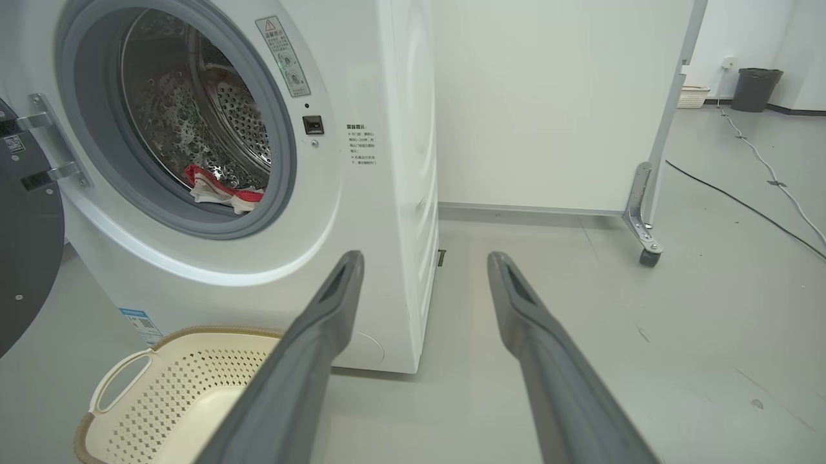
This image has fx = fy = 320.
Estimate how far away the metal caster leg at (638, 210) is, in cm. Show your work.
True span: about 25.2 cm
Opposite edges: (634, 177), (646, 265)
Span in pixels = sqrt((646 - 634)^2 + (265 - 177)^2) = 89 px
Distance from the camera = focal length * true span / span in pixels = 320 * 25.2 / 89 = 90.6 cm
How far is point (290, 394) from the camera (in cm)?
6.3
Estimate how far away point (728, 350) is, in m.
0.605
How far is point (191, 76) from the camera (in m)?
0.676
